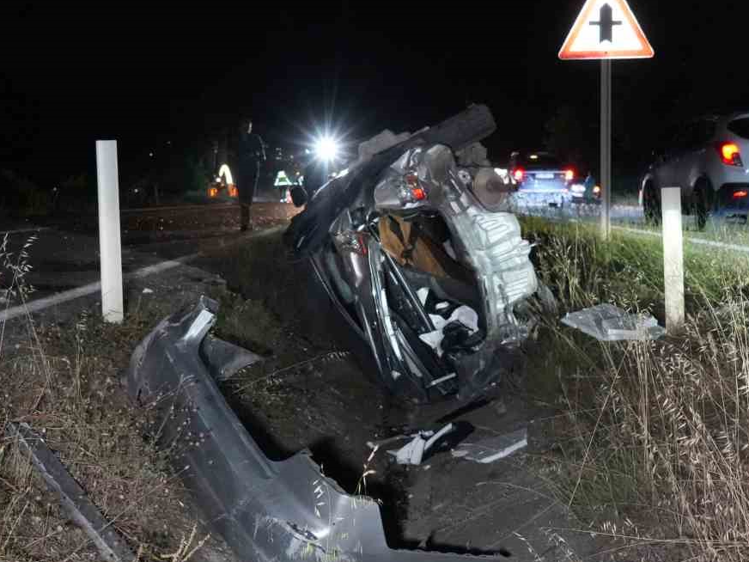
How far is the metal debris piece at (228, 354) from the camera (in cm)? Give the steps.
Edge pixels: (204, 339), (259, 362)
Real size ≈ 31.3 cm
Size in the image = √((259 − 204)² + (362 − 339)²) = 60 px
Focal length ≈ 1160 px
Distance from the camera = focal length × real size ÷ size in the image = 1160 × 31.3 ÷ 60 = 605.1 cm
